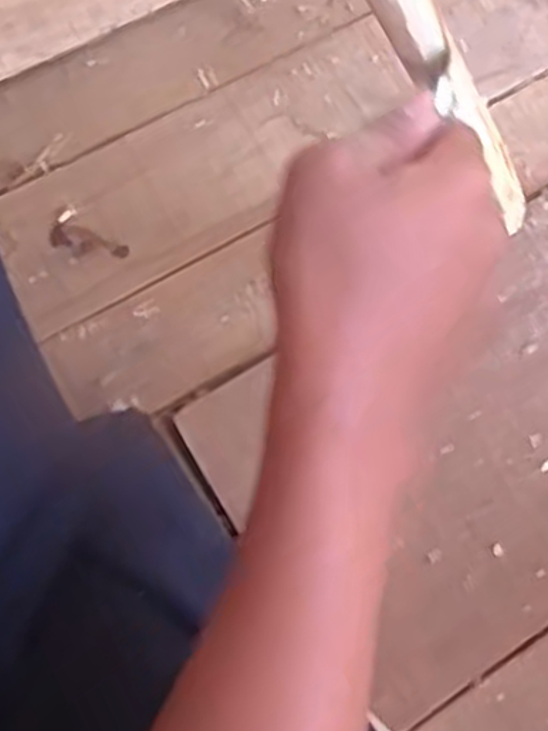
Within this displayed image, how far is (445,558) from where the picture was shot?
556 mm

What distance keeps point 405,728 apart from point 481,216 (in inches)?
11.70

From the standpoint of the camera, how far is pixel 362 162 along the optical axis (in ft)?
1.16

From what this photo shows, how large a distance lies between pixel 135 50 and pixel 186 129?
0.199 feet

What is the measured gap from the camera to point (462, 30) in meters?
0.61

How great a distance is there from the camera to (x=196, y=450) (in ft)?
1.83

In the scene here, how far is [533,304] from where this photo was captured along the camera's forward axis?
0.57m

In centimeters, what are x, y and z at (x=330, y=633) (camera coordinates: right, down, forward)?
(1.8, 7.7, 32.2)

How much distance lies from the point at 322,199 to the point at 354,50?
289mm

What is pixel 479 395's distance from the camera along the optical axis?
569 millimetres

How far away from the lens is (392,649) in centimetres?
54.8

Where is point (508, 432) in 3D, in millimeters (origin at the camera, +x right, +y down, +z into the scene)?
(130, 36, 567)

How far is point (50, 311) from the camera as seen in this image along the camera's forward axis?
0.58 metres

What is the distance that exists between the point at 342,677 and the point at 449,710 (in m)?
0.25

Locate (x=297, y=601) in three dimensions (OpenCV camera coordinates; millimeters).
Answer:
(8, 67, 321)

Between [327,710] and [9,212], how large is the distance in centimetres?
36.5

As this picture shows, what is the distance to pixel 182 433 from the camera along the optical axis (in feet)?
1.83
